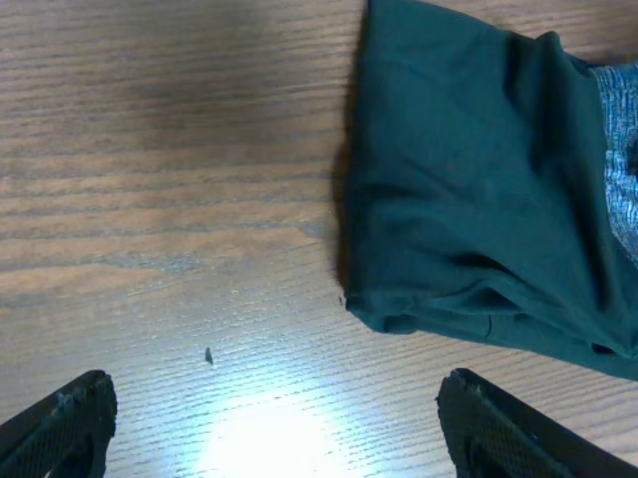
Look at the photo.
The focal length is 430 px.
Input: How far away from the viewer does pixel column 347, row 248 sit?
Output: 0.256 m
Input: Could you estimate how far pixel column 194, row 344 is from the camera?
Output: 0.235 m
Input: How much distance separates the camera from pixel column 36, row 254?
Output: 0.218 m
